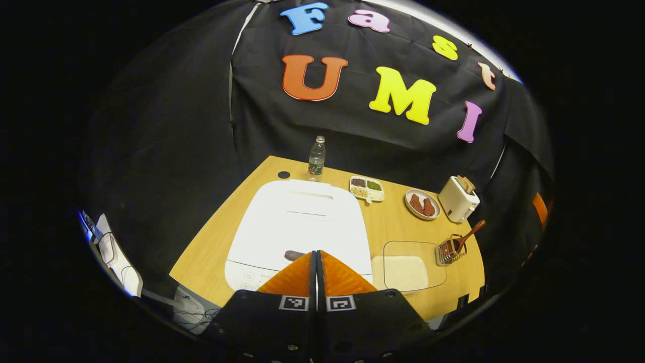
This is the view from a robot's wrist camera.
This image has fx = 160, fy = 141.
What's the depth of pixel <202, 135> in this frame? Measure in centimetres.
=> 57.1 centimetres
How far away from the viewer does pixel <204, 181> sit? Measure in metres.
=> 0.677 metres
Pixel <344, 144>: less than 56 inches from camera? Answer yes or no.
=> Yes
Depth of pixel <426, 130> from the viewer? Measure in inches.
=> 26.3 inches
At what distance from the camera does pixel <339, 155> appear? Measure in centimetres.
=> 79.9 centimetres
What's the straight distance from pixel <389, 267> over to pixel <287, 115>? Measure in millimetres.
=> 792 millimetres
